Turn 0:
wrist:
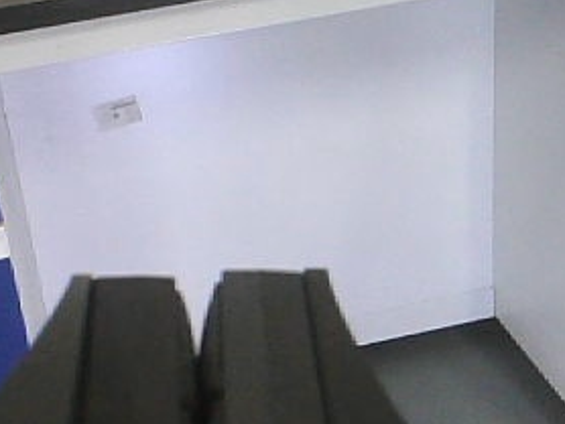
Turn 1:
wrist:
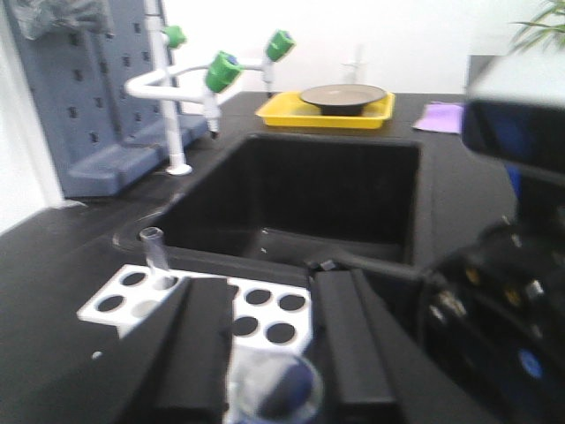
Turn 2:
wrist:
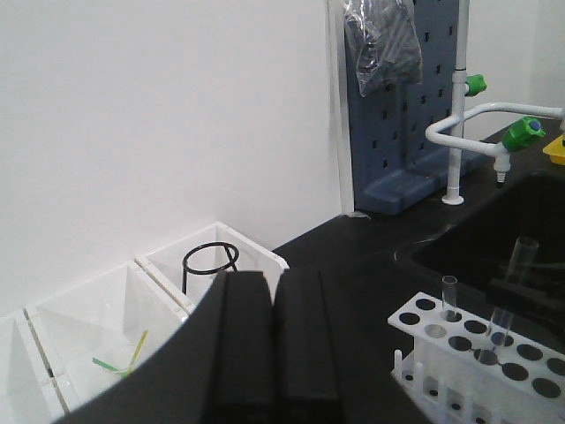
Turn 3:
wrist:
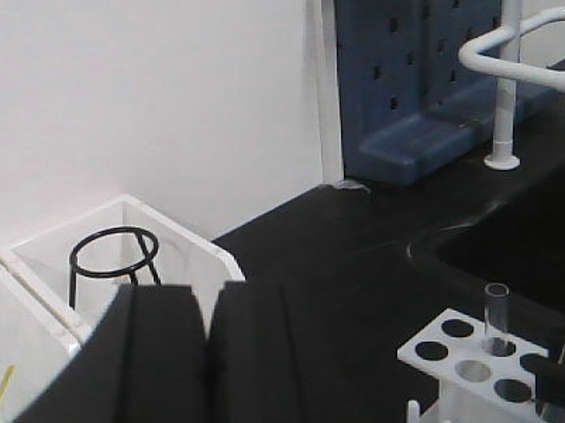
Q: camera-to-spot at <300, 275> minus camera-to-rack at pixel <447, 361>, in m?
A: Approximately 0.27 meters
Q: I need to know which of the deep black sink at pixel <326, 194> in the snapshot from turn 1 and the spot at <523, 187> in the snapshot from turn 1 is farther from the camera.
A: The deep black sink at pixel <326, 194> in the snapshot from turn 1
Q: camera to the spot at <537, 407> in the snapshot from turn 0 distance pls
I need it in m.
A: Approximately 1.46 meters
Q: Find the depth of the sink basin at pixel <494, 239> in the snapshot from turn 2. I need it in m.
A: Approximately 0.98 meters
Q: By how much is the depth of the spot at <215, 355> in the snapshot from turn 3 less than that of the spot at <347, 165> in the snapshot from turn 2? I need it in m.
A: 0.82 meters
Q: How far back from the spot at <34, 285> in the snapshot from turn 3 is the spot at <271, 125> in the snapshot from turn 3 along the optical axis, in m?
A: Approximately 0.27 meters
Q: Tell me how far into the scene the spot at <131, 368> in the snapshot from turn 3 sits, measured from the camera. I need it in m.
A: Approximately 0.10 meters
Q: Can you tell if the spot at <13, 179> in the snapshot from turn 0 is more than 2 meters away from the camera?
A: Nope
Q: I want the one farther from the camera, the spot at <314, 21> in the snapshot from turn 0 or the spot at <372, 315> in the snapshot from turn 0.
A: The spot at <372, 315> in the snapshot from turn 0
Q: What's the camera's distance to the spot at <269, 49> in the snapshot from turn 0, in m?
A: Approximately 1.27 meters
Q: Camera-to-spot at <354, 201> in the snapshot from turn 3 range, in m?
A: Approximately 0.93 meters
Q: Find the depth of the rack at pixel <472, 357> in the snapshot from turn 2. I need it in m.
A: Approximately 0.44 meters
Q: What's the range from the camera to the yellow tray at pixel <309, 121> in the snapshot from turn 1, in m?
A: Approximately 1.03 meters
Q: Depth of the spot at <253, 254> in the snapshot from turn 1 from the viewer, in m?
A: Approximately 0.98 meters
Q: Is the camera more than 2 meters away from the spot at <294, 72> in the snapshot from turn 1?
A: Nope
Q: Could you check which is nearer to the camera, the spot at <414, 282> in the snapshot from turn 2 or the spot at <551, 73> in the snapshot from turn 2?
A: The spot at <414, 282> in the snapshot from turn 2
